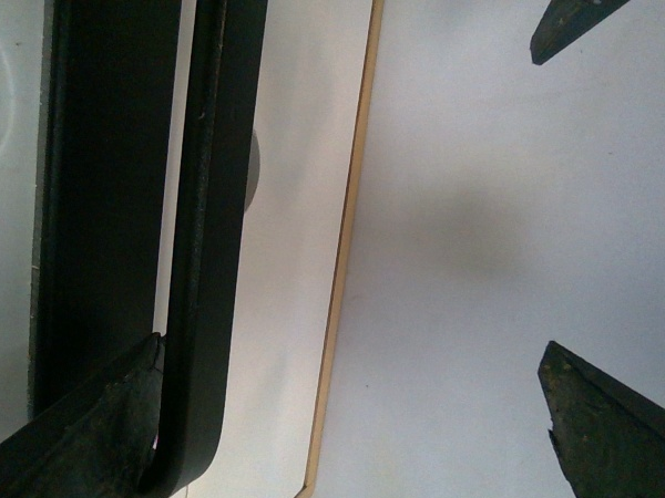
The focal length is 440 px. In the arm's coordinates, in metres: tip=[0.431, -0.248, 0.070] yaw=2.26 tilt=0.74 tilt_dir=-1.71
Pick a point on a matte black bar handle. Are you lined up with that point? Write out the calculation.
Matte black bar handle: at (227, 39)
Going straight down, the gripper lands at: (468, 316)
Gap right in the image ≈ -0.006 m
Gap up in the image ≈ 0.059 m
Image right, in the arm's axes = (cos(yaw), sin(yaw)) = (cos(2.26), sin(2.26)) = (-0.636, 0.772)
Image up, in the arm's axes = (-sin(yaw), cos(yaw)) = (-0.772, -0.636)
Move = gap right · image right + gap up · image up = -0.006 · (-0.636, 0.772) + 0.059 · (-0.772, -0.636) = (-0.042, -0.042) m
New position = tip + move = (0.431, -0.248) + (-0.042, -0.042) = (0.389, -0.290) m
Distance to move = √((-0.042)² + (-0.042)²) = 0.059 m
Lined up (within 0.02 m)? 0.059 ≥ 0.02, so no
